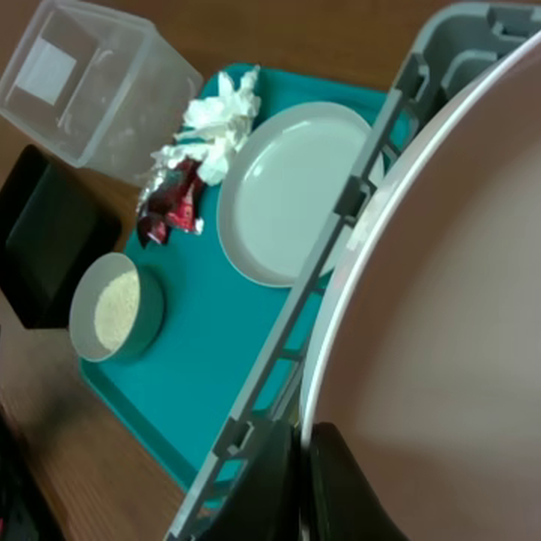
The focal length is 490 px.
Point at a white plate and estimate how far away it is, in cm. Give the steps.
Pixel: (284, 181)
Edge pixels: (239, 270), (324, 103)
Apparent size = sqrt((324 - 239)^2 + (270 - 103)^2) = 187 px
Physical size: about 18.2 cm
Distance from the camera = focal length * physical size / apparent size = 490 * 18.2 / 187 = 47.7 cm
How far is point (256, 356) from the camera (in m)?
0.464
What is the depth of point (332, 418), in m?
0.108
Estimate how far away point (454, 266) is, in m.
0.122
